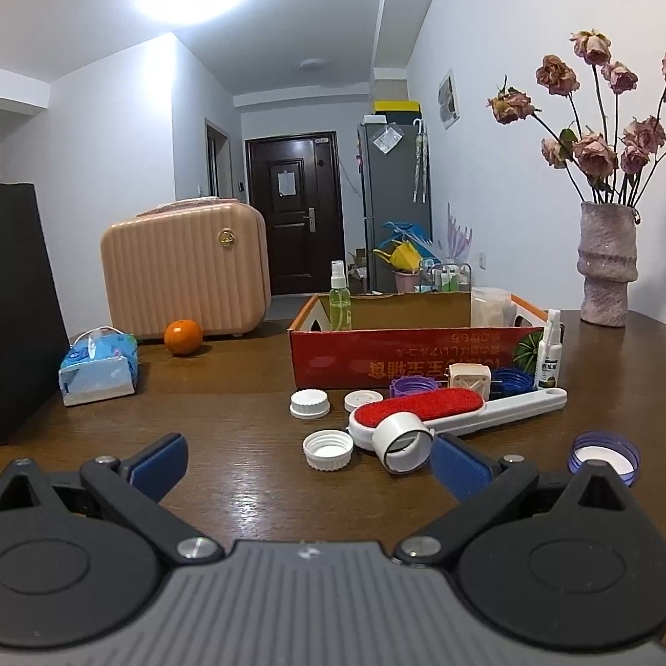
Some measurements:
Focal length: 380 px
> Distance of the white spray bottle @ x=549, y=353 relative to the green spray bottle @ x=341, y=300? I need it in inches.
12.7in
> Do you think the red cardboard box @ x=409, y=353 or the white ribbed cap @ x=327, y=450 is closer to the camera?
The white ribbed cap
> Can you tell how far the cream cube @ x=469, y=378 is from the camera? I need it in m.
0.357m
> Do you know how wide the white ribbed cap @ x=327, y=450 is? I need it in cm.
4.0cm
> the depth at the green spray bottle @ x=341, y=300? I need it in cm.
58.5cm
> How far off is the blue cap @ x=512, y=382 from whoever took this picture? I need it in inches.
14.6in
